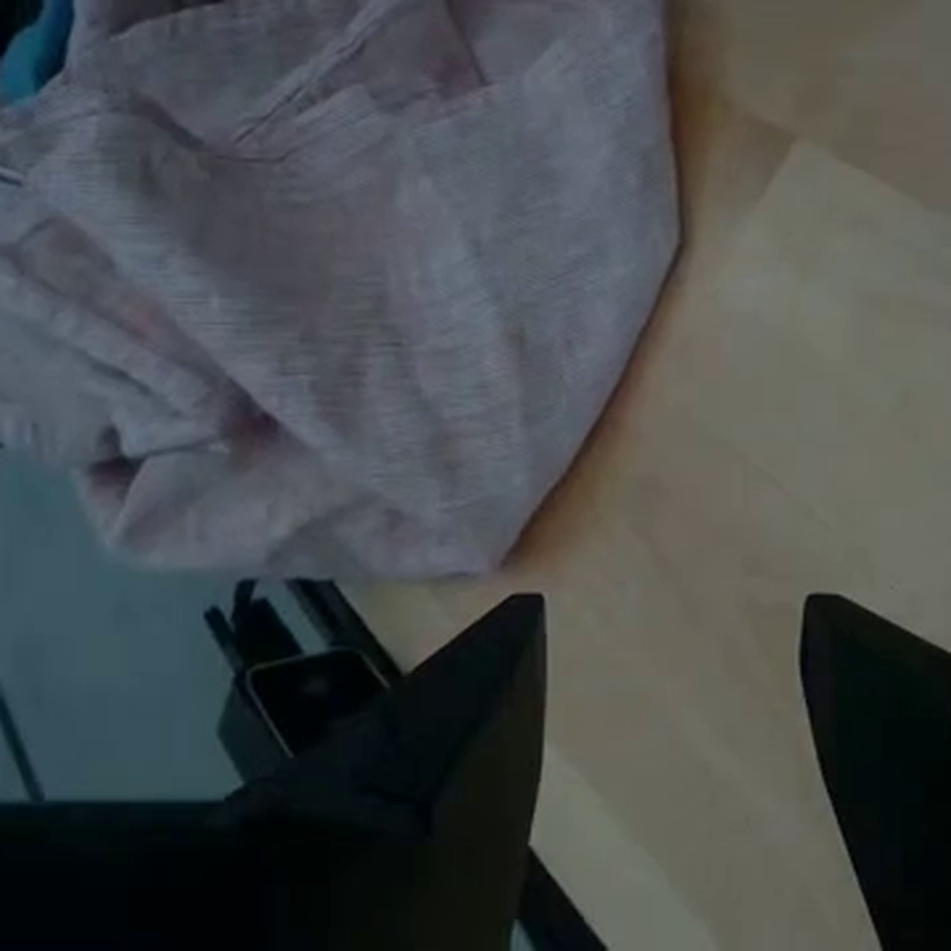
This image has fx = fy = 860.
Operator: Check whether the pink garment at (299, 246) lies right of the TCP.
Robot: no
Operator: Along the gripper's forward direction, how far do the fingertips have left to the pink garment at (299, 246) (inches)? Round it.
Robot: roughly 5 inches
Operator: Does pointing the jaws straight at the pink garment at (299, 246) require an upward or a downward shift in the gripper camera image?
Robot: up
